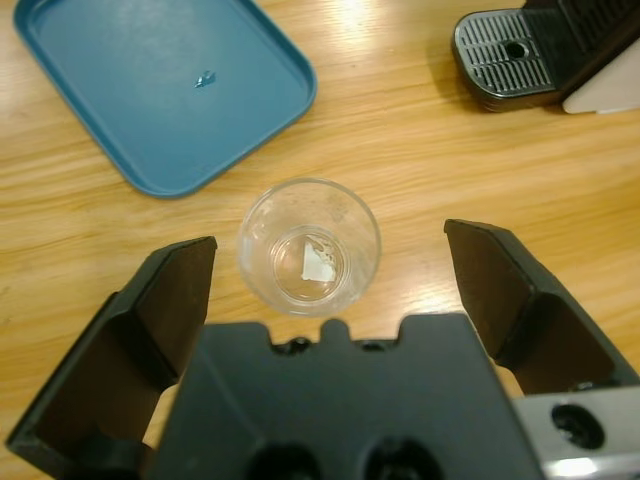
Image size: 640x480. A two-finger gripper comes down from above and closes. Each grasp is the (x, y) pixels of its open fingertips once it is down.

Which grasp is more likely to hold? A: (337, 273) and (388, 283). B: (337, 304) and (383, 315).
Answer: A

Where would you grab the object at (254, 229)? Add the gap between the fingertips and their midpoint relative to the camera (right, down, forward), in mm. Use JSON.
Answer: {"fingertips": [[345, 250], [390, 258]], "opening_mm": 36, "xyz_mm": [32, -4, 231]}

